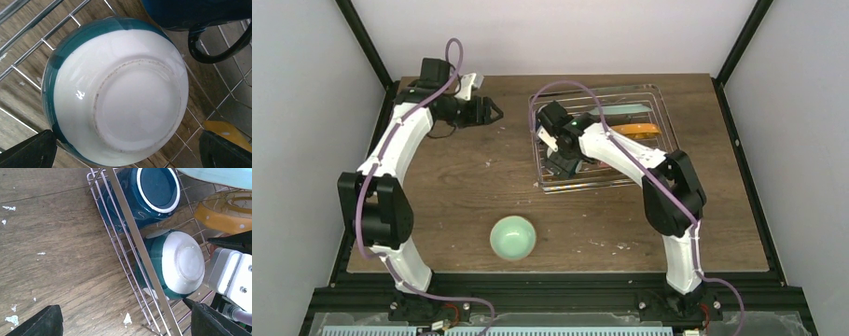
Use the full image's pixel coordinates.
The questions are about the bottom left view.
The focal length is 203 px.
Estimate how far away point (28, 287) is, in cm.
25.8
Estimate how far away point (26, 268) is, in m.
0.260
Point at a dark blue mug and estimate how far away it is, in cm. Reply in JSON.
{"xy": [146, 191], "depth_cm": 23.7}
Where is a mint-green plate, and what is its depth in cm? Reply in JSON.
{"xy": [231, 168], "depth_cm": 30.4}
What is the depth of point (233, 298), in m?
0.177
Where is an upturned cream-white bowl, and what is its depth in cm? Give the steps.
Location: (177, 264)
Edges: (166, 230), (190, 293)
Size in the image = √((190 − 166)² + (293 − 230)²) = 67 px
Real size ≈ 9.6 cm
Distance = focal length × real size / size in the image = 203 × 9.6 / 67 = 29.1 cm
